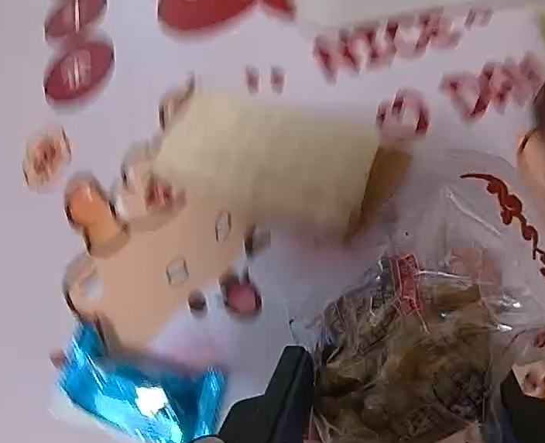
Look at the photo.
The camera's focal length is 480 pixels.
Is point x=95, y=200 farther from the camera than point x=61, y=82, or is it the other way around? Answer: Point x=61, y=82
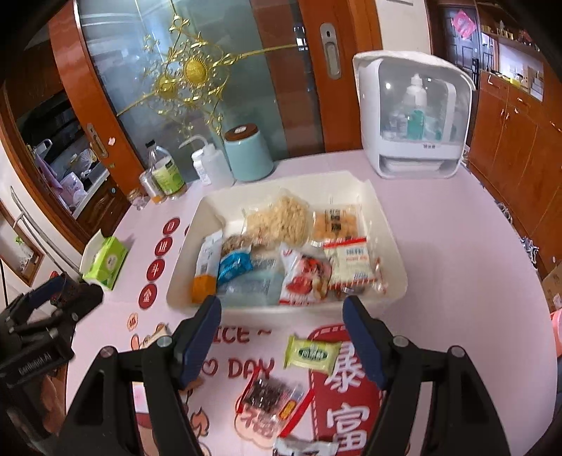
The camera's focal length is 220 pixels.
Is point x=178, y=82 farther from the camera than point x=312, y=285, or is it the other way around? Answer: Point x=178, y=82
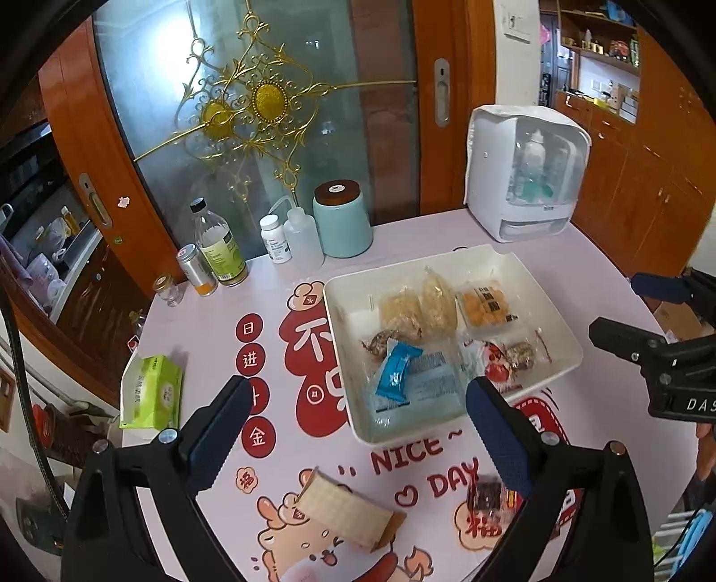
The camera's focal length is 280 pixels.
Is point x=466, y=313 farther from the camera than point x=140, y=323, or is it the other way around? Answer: Point x=140, y=323
